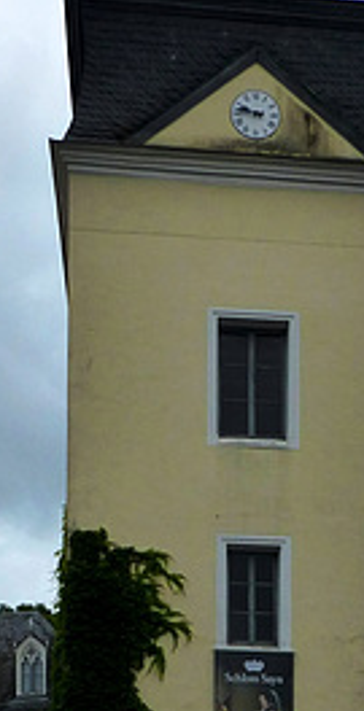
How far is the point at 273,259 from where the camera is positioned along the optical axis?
35.3 m

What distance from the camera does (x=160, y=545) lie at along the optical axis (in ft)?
111

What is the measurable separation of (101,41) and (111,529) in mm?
8225

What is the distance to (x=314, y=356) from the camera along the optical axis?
34.9 m

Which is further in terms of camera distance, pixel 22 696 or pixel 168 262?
pixel 22 696

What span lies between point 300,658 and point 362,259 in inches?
259

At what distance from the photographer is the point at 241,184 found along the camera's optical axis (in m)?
35.4

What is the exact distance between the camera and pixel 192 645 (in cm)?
3335

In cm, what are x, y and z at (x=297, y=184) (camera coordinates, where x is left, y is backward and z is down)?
(-187, -3556, -277)

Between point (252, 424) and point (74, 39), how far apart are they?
302 inches

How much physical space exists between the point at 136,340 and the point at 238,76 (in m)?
4.81

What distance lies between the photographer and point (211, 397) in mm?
34409

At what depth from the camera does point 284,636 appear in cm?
3362

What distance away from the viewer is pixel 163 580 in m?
33.5

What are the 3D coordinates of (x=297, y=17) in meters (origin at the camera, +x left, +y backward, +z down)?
(-1.93, -36.70, -5.64)

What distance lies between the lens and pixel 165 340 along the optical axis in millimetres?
34575

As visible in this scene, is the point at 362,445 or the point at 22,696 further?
the point at 22,696

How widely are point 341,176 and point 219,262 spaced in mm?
2475

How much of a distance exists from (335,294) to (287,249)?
3.51 feet

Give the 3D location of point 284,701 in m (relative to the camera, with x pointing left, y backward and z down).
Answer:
(-1.55, -33.24, 5.24)
